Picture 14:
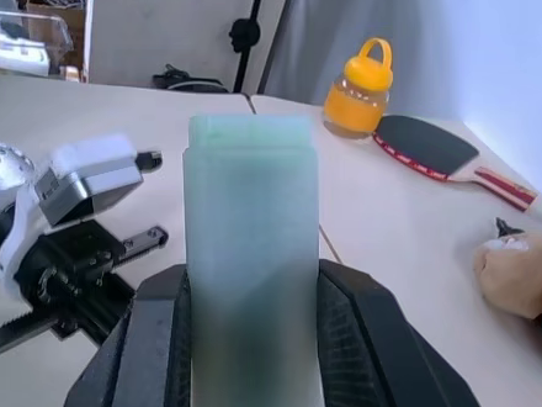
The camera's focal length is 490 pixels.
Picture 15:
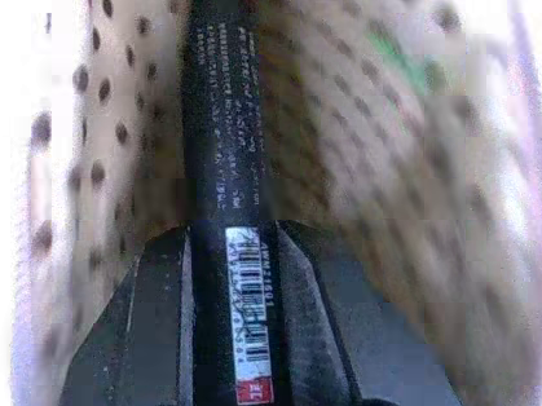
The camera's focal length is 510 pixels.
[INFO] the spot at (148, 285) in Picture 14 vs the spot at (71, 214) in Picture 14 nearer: the spot at (148, 285) in Picture 14
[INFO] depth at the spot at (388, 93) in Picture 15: 10.9cm
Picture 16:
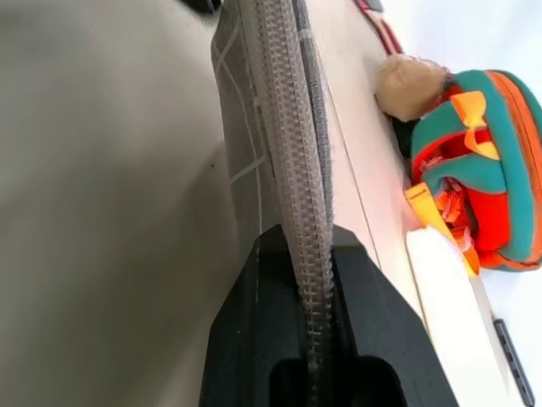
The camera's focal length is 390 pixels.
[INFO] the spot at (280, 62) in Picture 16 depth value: 6.5cm
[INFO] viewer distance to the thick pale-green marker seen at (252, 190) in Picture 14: 9.1cm
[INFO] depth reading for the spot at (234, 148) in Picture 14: 9.0cm
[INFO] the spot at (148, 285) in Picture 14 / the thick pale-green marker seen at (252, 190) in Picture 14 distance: 2.6cm
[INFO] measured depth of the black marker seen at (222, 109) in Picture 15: 10.1cm
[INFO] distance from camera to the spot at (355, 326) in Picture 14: 7.4cm
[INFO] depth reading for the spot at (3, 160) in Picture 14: 27.6cm
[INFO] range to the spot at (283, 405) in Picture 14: 9.3cm
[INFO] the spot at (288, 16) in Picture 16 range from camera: 6.6cm
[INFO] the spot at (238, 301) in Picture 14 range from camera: 9.0cm
